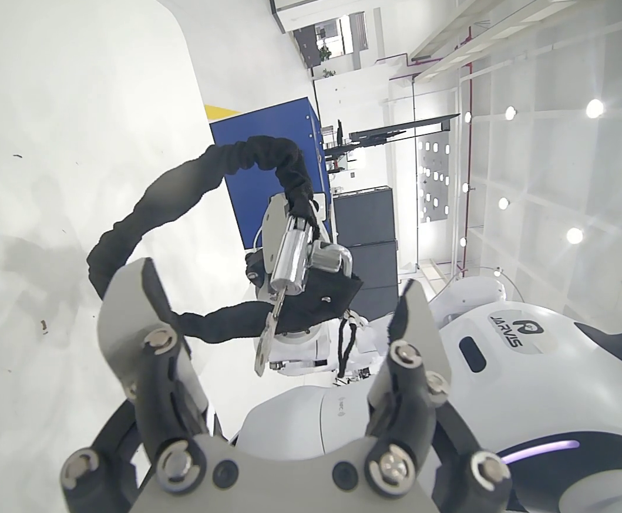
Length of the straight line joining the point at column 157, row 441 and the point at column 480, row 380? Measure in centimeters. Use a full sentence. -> The actual distance between the point at column 157, row 441 and the point at column 480, row 380 is close to 41.9 cm.
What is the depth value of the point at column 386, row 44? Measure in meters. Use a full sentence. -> The distance from the camera to the point at column 386, row 44 is 6.631 m.
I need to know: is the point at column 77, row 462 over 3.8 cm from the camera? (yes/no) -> yes
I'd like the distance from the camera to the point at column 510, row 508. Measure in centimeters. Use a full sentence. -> The depth of the point at column 510, row 508 is 33.2 cm.
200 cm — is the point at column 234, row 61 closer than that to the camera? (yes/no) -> no
